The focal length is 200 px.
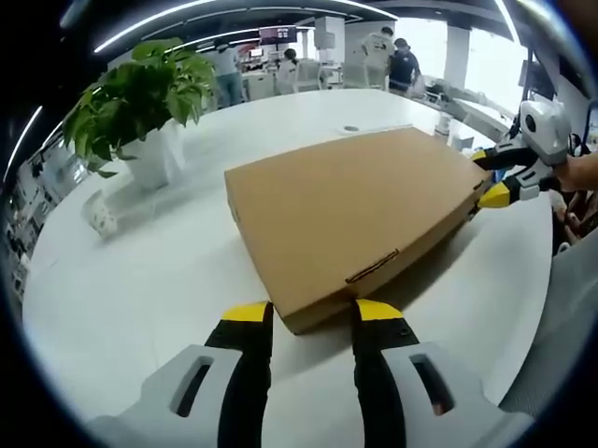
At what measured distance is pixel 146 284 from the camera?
0.614 ft

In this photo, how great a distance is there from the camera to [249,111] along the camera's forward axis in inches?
26.60

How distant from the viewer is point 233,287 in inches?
7.63

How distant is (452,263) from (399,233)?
15.1 centimetres

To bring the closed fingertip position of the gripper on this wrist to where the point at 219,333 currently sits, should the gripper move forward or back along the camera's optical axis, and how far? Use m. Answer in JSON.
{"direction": "back", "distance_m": 0.053}

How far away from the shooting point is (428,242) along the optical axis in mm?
136

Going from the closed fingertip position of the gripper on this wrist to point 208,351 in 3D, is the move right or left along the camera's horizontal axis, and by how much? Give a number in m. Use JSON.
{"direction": "left", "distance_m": 0.036}

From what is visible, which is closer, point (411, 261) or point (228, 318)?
point (228, 318)

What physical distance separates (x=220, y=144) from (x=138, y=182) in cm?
23.5

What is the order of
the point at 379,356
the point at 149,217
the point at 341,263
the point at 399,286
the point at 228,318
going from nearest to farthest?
the point at 379,356 → the point at 228,318 → the point at 341,263 → the point at 399,286 → the point at 149,217

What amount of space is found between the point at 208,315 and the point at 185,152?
46.0 centimetres

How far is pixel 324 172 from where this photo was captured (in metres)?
0.173

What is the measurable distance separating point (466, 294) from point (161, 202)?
50.7 cm

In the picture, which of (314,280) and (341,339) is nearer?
(314,280)

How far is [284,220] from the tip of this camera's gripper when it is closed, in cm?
5.0

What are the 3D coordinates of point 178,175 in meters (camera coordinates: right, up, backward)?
(-0.284, 0.089, -0.364)

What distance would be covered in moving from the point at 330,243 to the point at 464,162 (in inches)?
8.84

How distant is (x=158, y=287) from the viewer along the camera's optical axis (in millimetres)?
187

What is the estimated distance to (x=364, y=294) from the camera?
124 millimetres

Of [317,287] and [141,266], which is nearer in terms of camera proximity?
[317,287]

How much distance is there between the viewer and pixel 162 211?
0.938 feet

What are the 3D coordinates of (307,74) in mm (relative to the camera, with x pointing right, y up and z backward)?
(4, 2070, -2343)

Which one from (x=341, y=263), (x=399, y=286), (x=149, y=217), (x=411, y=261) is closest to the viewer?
(x=341, y=263)

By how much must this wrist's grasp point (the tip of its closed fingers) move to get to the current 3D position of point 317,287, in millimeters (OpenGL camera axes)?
(8, 13, 23)

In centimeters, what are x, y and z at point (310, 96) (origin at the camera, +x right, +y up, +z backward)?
(1.5, 56.0, -80.6)

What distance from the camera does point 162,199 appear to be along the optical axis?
0.311 metres

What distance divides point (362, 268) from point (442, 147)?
0.756 ft
